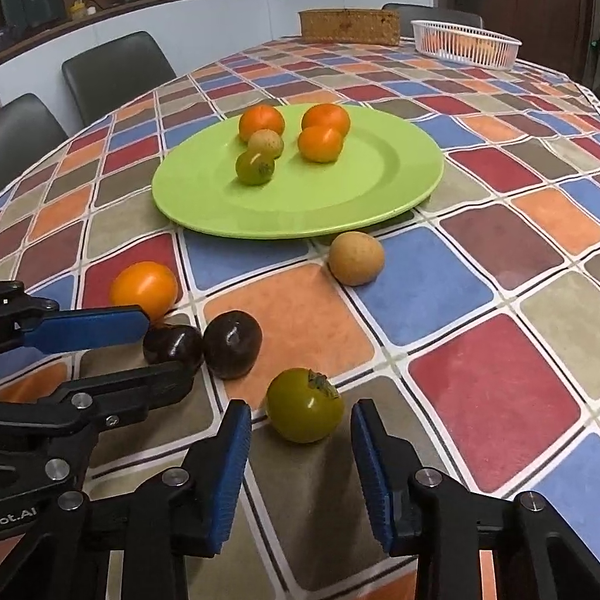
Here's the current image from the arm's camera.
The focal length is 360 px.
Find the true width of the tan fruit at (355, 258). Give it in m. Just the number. 0.027
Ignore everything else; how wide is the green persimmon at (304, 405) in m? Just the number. 0.026
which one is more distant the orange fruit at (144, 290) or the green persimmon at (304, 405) orange fruit
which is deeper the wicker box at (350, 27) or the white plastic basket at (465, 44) wicker box
